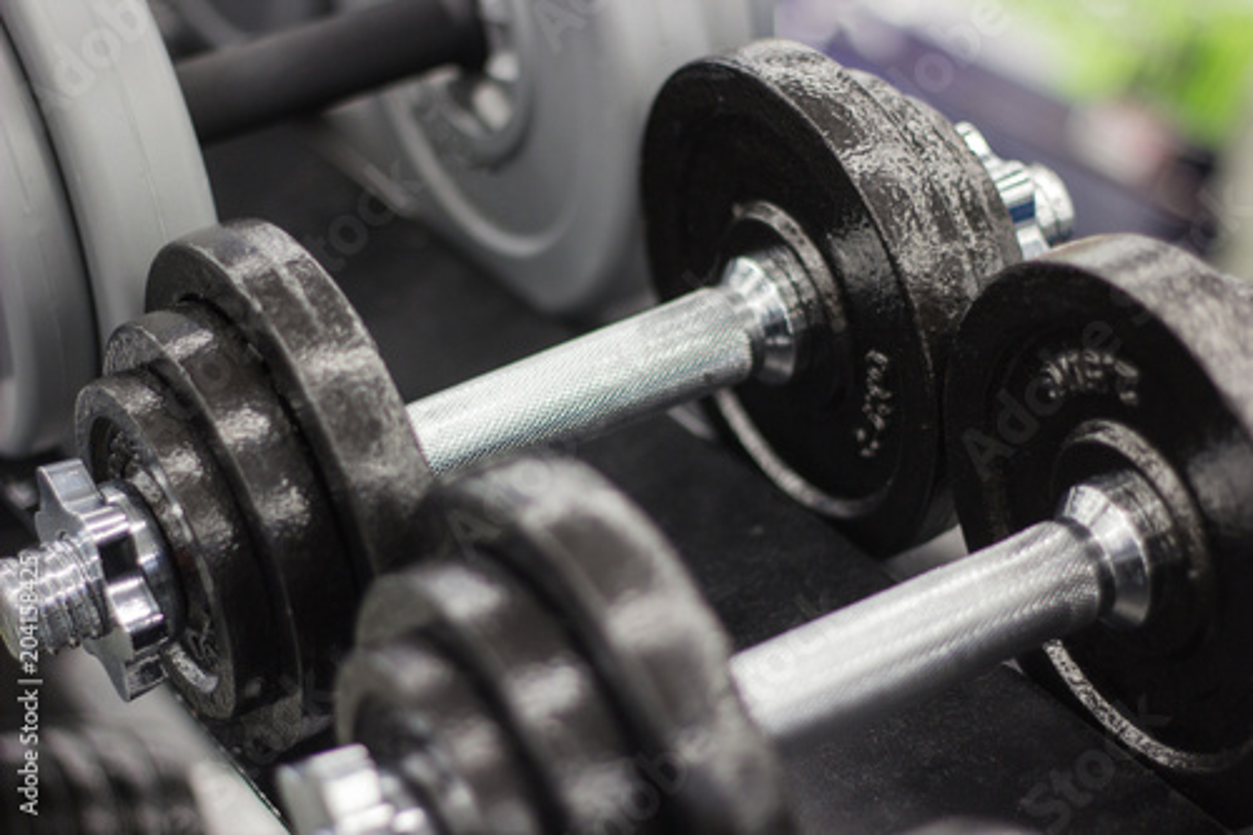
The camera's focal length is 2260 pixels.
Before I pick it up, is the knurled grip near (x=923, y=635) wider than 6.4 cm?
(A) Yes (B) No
B
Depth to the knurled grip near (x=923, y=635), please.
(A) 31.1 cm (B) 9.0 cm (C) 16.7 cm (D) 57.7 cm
D
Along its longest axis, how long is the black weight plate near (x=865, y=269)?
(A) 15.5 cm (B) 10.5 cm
A
